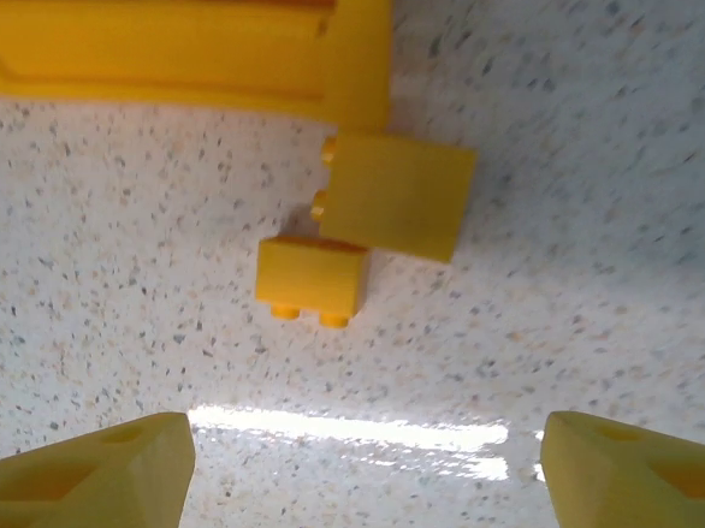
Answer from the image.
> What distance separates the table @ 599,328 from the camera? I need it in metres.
I'd say 0.138 metres.
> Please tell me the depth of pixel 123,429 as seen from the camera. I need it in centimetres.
8.2 centimetres or so.
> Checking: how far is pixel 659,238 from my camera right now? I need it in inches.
Somewhere near 5.1 inches.
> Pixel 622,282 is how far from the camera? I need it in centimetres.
Approximately 13.4 centimetres.
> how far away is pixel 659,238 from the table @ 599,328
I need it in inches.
About 1.2 inches.
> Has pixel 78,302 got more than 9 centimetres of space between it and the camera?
Yes.
